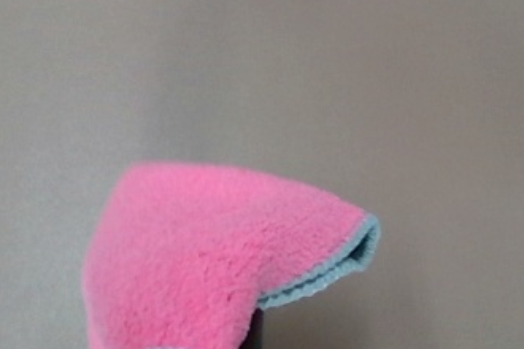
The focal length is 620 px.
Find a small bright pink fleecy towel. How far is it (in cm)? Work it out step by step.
Location: (197, 246)
Edges: (83, 286), (321, 289)
Span in the image = sqrt((321 - 83)^2 + (289 - 286)^2) = 238 px
Actual span: about 6.4 cm
Depth = focal length * actual span / span in the image = 620 * 6.4 / 238 = 16.7 cm
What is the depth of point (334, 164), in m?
0.45
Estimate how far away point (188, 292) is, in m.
0.14
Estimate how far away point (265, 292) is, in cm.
14.9
